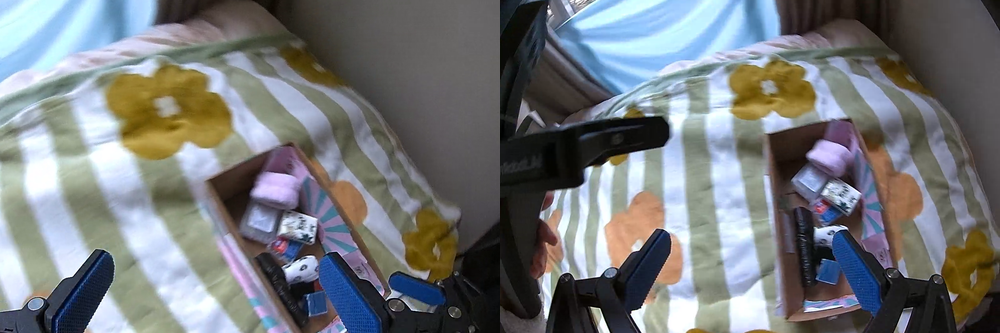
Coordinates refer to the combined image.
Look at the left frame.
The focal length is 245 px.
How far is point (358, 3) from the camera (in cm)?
56.6
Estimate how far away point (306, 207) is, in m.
0.428
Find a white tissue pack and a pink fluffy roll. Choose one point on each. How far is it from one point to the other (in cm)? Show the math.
White tissue pack: at (298, 227), depth: about 38.9 cm
Pink fluffy roll: at (277, 195), depth: about 38.5 cm
Gap in the image plane: about 6.9 cm
Depth gap = 38.9 - 38.5 = 0.4 cm
Straight-line distance = sqrt(gap in the image plane^2 + depth gap^2) = sqrt(6.9^2 + 0.4^2) = 6.9 cm
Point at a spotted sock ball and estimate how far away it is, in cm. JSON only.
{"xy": [301, 271], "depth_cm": 36.8}
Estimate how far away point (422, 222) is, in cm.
46.7
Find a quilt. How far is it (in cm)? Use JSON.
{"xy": [78, 187], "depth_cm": 37.1}
